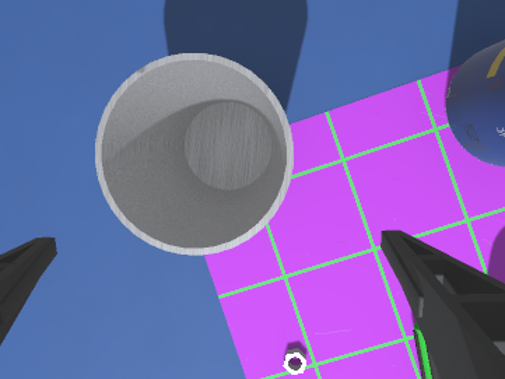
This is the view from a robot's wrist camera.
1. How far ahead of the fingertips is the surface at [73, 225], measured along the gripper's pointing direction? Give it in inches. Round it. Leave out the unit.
7
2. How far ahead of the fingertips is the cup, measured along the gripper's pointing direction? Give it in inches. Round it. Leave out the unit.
7
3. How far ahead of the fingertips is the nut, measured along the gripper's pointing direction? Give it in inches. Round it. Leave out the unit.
5
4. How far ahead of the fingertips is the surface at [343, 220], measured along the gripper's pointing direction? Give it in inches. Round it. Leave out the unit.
6
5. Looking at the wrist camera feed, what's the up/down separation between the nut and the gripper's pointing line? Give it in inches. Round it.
down by 6
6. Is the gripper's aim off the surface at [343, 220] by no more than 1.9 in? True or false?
false
